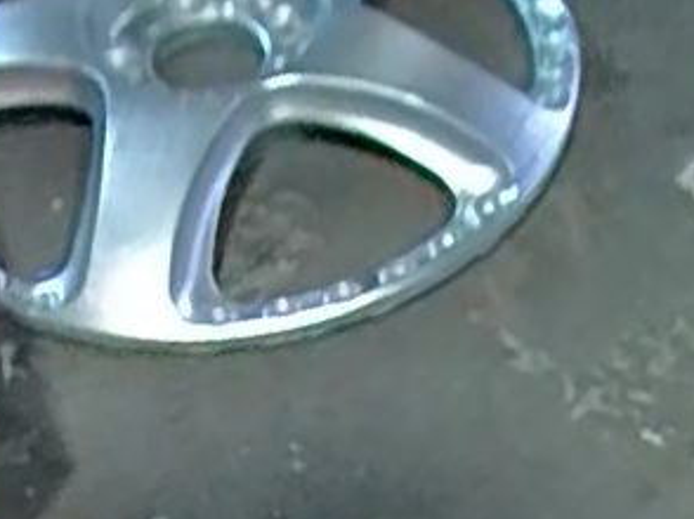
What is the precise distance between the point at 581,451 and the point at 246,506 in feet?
0.55

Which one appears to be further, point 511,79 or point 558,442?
point 511,79

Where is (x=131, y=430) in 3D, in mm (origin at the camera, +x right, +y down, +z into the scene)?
(-110, 88, 696)

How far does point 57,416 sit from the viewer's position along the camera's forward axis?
70.2 centimetres

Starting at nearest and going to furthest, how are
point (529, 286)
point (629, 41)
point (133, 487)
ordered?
1. point (133, 487)
2. point (529, 286)
3. point (629, 41)

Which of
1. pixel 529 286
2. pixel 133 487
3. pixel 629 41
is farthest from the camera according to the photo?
pixel 629 41

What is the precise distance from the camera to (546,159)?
0.79m

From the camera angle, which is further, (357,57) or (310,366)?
(357,57)

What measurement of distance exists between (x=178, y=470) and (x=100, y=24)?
0.31 m

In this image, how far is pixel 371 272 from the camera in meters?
0.74

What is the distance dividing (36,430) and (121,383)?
5.0cm

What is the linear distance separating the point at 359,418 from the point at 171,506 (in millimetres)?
106

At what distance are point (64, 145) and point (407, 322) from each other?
25.5 centimetres

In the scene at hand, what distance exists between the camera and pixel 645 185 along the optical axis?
0.79m

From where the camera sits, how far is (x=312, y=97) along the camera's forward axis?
76.5cm

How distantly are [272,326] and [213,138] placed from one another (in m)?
0.11

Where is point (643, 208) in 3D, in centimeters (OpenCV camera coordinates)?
(16.4, -2.8, 78.5)

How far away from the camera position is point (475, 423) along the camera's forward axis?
70.3cm

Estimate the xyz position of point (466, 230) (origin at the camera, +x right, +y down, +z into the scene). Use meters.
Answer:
(0.064, -0.016, 0.757)

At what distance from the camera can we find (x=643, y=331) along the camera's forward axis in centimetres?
73.8

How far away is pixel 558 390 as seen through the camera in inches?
28.28

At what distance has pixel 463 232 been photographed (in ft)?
2.48
